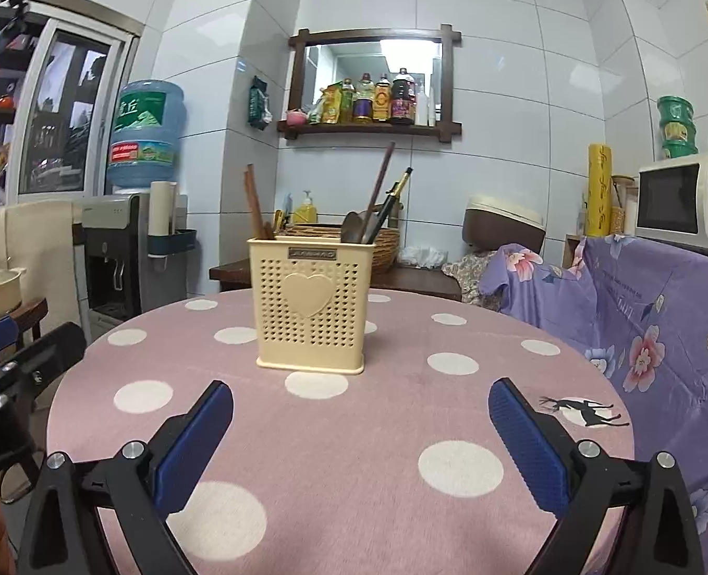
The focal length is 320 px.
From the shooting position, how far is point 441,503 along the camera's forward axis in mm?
181

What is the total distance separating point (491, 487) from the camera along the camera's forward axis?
0.192m

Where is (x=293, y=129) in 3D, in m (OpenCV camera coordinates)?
(-0.256, -0.667, 1.219)

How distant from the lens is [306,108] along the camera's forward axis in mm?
1276

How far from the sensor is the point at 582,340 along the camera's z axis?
28.98 inches

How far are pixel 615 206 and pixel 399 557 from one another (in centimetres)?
127.0

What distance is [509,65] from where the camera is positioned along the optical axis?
1014mm

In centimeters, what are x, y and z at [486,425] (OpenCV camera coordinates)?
(12.8, 13.4, 27.3)

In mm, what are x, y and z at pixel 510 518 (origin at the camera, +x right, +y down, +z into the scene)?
(107, 159, 158)

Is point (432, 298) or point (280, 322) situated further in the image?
point (432, 298)

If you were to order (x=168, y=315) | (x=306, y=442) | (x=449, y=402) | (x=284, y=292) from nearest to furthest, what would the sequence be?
(x=306, y=442) → (x=449, y=402) → (x=284, y=292) → (x=168, y=315)

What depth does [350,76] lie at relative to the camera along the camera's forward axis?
119.9 centimetres

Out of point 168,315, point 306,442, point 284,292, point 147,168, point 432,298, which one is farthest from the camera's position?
point 147,168

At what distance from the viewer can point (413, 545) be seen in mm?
147

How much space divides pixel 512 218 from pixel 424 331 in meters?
0.655

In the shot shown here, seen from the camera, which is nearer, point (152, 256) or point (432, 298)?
point (432, 298)

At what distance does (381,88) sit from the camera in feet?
3.600

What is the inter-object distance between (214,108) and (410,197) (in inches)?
32.99

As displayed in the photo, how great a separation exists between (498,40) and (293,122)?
992 mm

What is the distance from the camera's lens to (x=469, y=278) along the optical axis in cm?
101.4

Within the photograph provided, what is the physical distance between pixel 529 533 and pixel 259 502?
0.606 ft

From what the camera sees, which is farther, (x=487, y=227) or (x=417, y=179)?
(x=417, y=179)

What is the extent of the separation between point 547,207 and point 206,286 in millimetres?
1370
